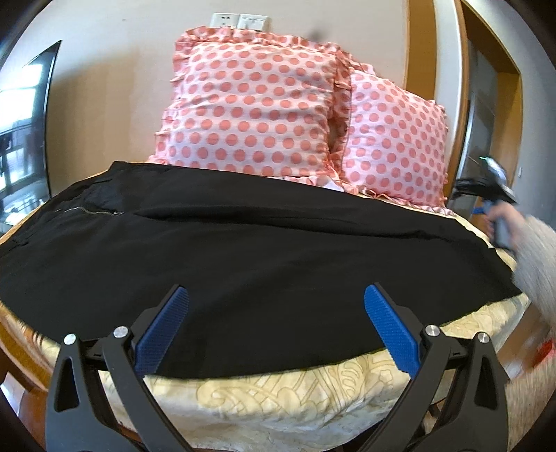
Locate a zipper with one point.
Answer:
(85, 210)

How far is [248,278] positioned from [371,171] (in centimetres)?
48.6

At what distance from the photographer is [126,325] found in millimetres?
106

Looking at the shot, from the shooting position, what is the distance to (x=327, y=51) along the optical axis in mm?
479

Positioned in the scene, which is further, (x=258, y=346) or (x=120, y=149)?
(x=120, y=149)

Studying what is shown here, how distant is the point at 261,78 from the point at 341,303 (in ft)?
1.74

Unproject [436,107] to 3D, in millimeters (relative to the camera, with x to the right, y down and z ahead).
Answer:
(560, -422, 504)

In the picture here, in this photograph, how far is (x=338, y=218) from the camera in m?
0.33

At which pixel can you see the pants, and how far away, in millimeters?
[263, 250], 223 millimeters

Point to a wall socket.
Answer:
(240,22)

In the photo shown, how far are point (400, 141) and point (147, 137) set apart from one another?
767 mm

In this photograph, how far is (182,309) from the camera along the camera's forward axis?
3.90 inches

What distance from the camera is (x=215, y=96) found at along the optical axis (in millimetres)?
441

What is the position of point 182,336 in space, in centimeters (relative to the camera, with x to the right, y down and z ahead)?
(-6.2, 7.1, 11.7)

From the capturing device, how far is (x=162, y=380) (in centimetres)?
8.9

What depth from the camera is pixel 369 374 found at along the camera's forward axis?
11.3cm

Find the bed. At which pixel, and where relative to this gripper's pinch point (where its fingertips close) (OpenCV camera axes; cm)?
(278,399), offset (0.1, 6.6, -3.5)

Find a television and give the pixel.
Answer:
(24, 128)

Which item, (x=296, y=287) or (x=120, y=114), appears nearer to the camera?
(x=296, y=287)

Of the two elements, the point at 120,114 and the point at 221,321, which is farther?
the point at 120,114

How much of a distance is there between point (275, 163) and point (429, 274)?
0.40m

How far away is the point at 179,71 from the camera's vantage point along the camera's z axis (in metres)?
0.46
